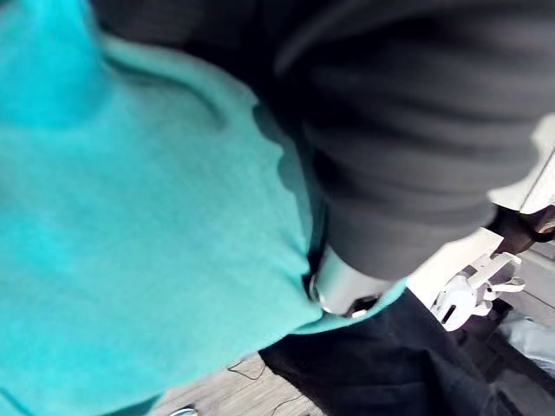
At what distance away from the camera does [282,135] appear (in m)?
0.09

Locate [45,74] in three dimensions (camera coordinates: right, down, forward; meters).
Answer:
(-0.063, -0.037, 0.069)

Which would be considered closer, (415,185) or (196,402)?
(415,185)

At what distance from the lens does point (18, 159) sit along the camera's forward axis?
0.07 meters

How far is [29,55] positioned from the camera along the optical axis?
0.06 m

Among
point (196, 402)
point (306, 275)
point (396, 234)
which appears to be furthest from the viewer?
point (196, 402)

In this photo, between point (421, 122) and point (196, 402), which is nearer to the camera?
point (421, 122)

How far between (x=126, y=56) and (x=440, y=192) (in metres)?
0.09

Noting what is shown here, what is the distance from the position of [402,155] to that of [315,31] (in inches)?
1.41

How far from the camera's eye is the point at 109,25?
65 mm

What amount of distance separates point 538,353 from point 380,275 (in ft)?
3.53

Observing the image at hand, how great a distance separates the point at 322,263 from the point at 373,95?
0.06 meters

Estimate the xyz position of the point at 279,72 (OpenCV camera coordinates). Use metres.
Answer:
(-0.002, -0.039, 0.072)

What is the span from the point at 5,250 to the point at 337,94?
0.10 metres

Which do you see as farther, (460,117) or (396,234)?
(396,234)

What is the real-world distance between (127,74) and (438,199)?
90 millimetres

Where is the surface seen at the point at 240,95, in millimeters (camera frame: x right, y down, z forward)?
(-15, -40, 89)

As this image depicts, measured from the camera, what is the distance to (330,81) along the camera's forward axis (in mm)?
67

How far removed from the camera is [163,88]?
73mm

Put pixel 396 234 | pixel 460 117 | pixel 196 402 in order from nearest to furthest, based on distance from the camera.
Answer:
pixel 460 117
pixel 396 234
pixel 196 402

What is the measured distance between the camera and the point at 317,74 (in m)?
0.07

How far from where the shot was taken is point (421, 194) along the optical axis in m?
0.07

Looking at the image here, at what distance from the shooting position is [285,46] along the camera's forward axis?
67 millimetres
